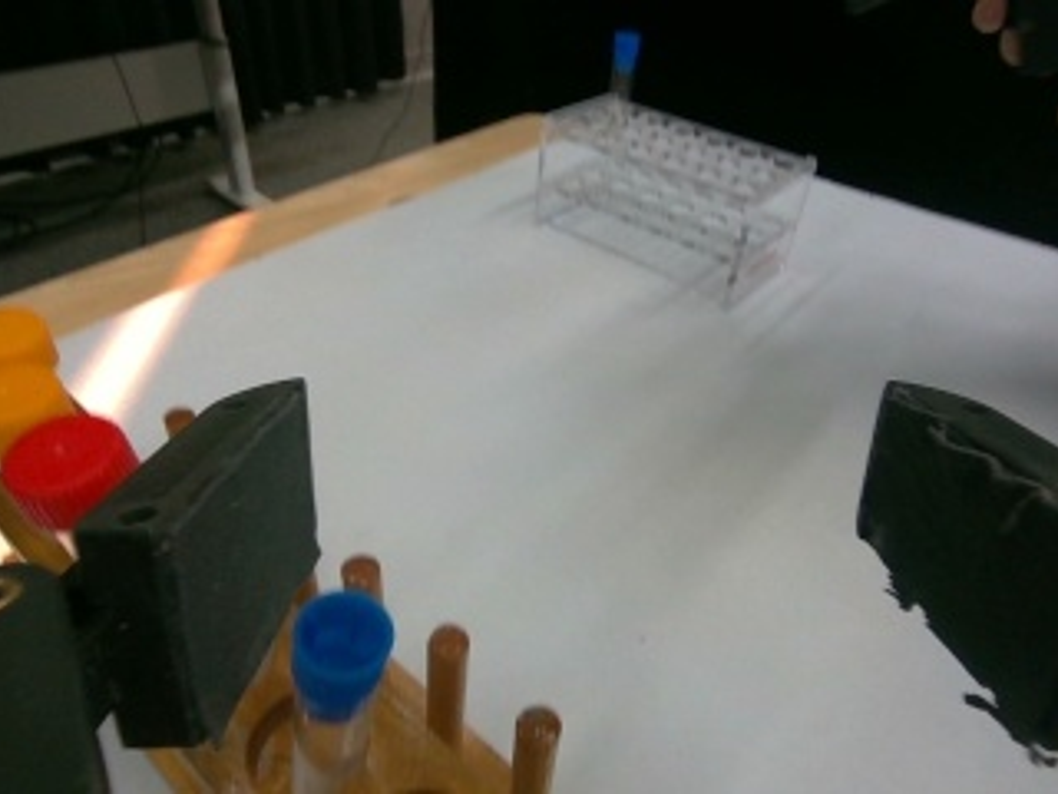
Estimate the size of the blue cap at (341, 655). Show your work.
Real size ≈ 2.0 cm
Edge pixels: (335, 720), (347, 595)
Size in the image = √((347 − 335)² + (720 − 595)²) = 126 px
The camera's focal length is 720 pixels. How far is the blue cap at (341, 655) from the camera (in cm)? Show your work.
Depth = focal length × real size ÷ size in the image = 720 × 2.0 ÷ 126 = 11.4 cm
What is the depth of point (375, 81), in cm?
257.6
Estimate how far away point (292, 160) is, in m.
2.123
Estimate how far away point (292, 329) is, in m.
0.392
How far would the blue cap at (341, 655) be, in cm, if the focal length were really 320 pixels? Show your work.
Depth = focal length × real size ÷ size in the image = 320 × 2.0 ÷ 126 = 5.1 cm
